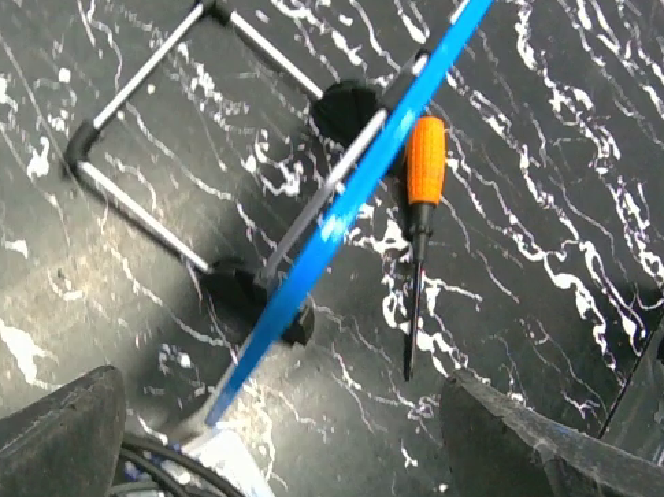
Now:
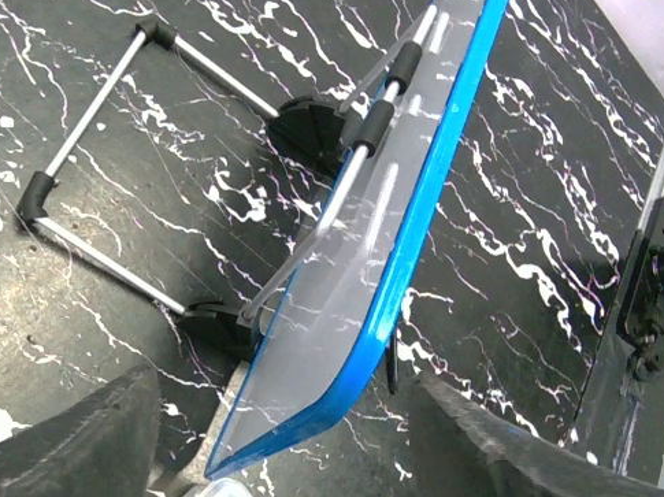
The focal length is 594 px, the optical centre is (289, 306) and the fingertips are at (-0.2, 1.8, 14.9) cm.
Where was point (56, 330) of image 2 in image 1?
[85, 269]
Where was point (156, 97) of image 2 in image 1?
[207, 67]
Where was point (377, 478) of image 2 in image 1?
[380, 460]
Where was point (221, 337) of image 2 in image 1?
[239, 298]
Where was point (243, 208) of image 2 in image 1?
[277, 181]
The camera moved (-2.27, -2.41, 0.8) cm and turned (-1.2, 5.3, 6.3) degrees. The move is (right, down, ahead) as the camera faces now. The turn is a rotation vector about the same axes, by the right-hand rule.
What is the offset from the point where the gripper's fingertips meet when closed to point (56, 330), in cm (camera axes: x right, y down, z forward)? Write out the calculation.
Same point in image 1: (85, 269)
Lens distortion: small
Corrected for the turn = (85, 269) rotated by (1.2, -5.3, -6.3) degrees = (18, 281)
Shift in y = 281 - 330 = -49 px
Pixels from centre = 281 - 306 = -25 px
Depth = (focal length * move down - pixels from centre * move ahead) / shift = (594 * (-2.41) - (-25) * 0.8) / (-49) = (-1431.54 - (-20)) / (-49) = -1411.54 / (-49) = 28.8 cm
Right of the camera = (x - centre x) * depth / focal length = (56 - 289) * 28.8 / 594 = -11.3 cm
Down from the camera = (y - centre y) * depth / focal length = (330 - 306) * 28.8 / 594 = 1.2 cm
Offset = (right, down, depth) - fingertips = (-11.3, 1.2, 28.8) - (-0.2, 1.8, 14.9) = (-11.1, -0.6, 13.9) cm
Is that point where the fingertips would close? no
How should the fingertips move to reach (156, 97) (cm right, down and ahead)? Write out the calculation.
Same point in image 1: (207, 67)
Lens distortion: small
Corrected for the turn = (207, 67) rotated by (1.2, -5.3, -6.3) degrees = (122, 61)
Shift in y = 61 - 97 = -36 px
Pixels from centre = 61 - 306 = -245 px
Depth = (focal length * move down - pixels from centre * move ahead) / shift = (594 * (-2.41) - (-245) * 0.8) / (-36) = (-1431.54 - (-196)) / (-36) = -1235.54 / (-36) = 34.3 cm
Right of the camera = (x - centre x) * depth / focal length = (156 - 289) * 34.3 / 594 = -7.7 cm
Down from the camera = (y - centre y) * depth / focal length = (97 - 306) * 34.3 / 594 = -12.1 cm
Offset = (right, down, depth) - fingertips = (-7.7, -12.1, 34.3) - (-0.2, 1.8, 14.9) = (-7.5, -13.9, 19.4) cm
Is that point where the fingertips would close? no
